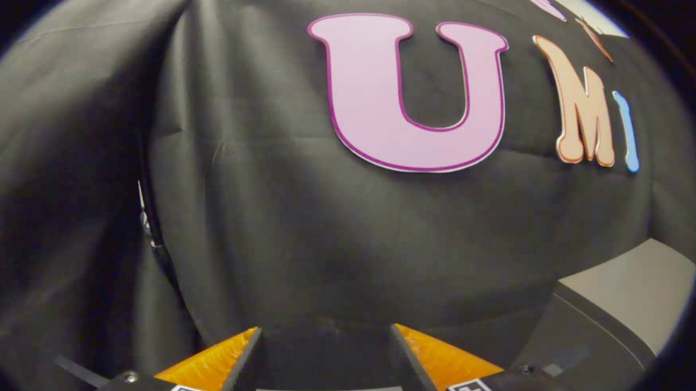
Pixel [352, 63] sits 26.0 centimetres from the camera.
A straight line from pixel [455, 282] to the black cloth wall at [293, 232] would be 22.8 centimetres long.
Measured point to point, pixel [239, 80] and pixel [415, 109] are 20.9 centimetres apart.
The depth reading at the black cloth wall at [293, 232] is 29.8 centimetres.
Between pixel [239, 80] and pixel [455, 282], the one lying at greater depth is pixel [455, 282].
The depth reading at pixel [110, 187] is 21.2 centimetres.
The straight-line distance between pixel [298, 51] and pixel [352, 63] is 6.7 centimetres.
